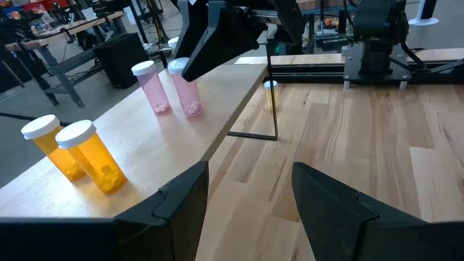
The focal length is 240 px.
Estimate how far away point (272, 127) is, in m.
0.47
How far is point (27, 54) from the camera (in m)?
3.08
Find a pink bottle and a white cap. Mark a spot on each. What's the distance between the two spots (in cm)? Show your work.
Pink bottle: pixel (143, 69), depth: about 26.2 cm
White cap: pixel (76, 133), depth: about 16.9 cm
Difference across the image: about 7.2 cm
Depth difference = 26.2 - 16.9 = 9.3 cm
Distance = sqrt(difference across the image^2 + depth difference^2) = sqrt(7.2^2 + 9.3^2) = 11.8 cm
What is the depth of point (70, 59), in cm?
294.3
